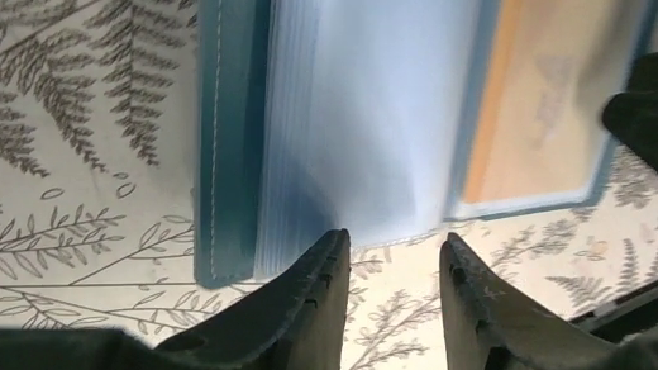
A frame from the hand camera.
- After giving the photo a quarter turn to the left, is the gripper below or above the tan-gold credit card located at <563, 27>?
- below
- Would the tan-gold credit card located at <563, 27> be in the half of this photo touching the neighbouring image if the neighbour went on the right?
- yes
